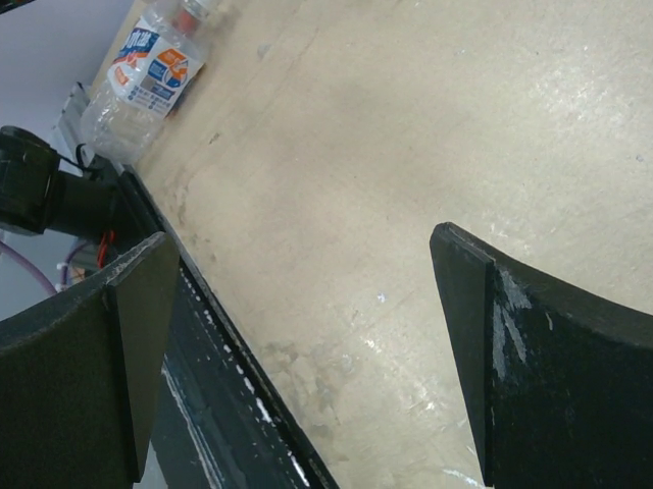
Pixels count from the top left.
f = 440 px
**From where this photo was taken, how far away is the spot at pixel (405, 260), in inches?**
10.6 in

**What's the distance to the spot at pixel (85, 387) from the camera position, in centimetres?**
8.6 cm

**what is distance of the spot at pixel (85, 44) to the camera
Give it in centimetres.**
58.4 cm

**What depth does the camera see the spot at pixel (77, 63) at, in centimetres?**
58.8 cm

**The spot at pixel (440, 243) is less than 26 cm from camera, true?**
yes

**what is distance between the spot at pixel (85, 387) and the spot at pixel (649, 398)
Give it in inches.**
3.7 in

